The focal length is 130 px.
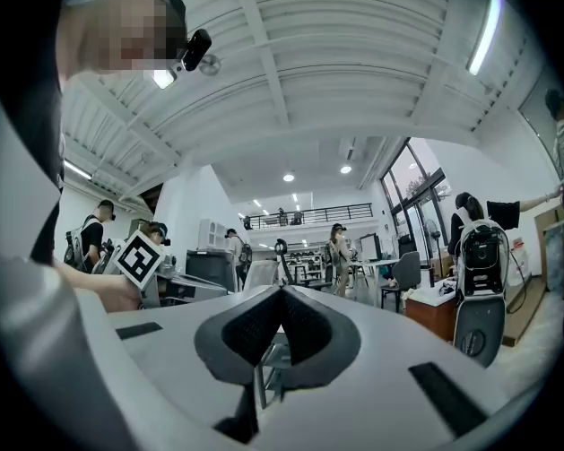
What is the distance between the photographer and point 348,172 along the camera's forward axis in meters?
6.297

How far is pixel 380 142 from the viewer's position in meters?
3.988

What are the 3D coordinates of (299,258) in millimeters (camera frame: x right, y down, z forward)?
(863, 1689, 6788)

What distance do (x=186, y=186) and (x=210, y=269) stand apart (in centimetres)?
117.1

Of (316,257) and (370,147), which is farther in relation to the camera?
(316,257)

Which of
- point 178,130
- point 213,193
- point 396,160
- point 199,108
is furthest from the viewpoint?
point 396,160

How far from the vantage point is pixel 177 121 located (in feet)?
4.199

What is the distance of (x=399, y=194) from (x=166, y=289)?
6.520 meters

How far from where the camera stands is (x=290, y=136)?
1.497 metres

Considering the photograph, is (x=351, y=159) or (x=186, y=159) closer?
(x=186, y=159)

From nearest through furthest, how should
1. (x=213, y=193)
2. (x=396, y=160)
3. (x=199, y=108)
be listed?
(x=199, y=108), (x=213, y=193), (x=396, y=160)

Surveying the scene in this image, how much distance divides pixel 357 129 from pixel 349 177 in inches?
238.35

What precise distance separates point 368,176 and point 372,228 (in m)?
2.551

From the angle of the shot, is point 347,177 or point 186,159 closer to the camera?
point 186,159

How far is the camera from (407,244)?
2046 mm

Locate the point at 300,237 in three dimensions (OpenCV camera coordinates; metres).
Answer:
(0.970, 0.604, 6.957)

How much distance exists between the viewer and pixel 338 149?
502.2 cm

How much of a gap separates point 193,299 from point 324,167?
22.852 ft

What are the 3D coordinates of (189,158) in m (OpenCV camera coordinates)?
(-1.417, -1.022, 1.714)

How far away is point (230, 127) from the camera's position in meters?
1.545

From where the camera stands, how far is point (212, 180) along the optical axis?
3.453 metres

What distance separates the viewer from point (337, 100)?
120.1cm

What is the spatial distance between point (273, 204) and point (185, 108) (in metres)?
6.357
